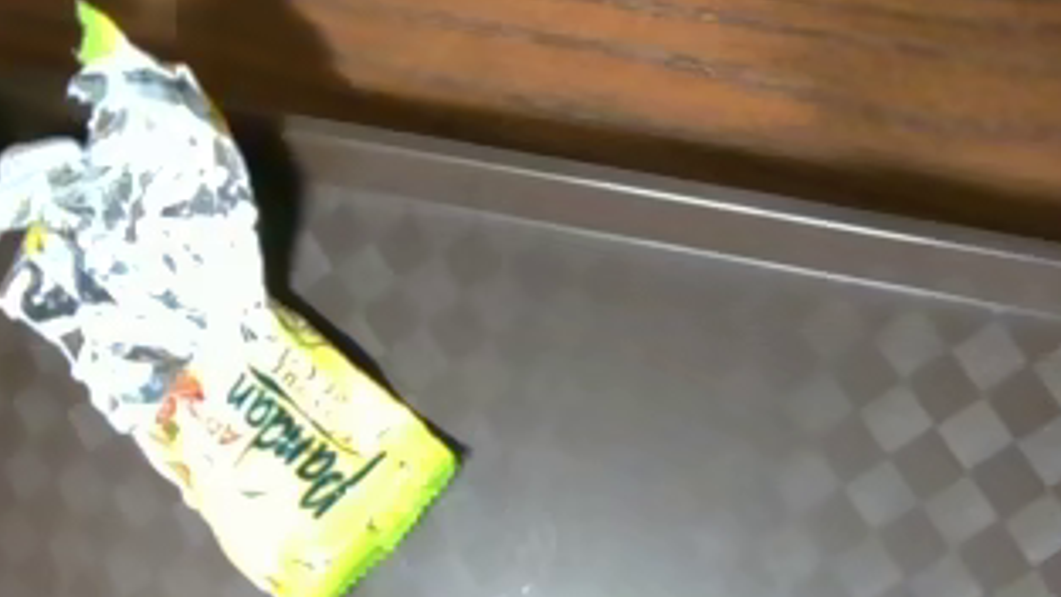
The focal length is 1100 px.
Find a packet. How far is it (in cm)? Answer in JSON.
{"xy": [289, 432], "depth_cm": 27.2}
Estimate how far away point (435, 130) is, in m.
0.278
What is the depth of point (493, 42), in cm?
27.5
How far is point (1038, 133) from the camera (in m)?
0.247
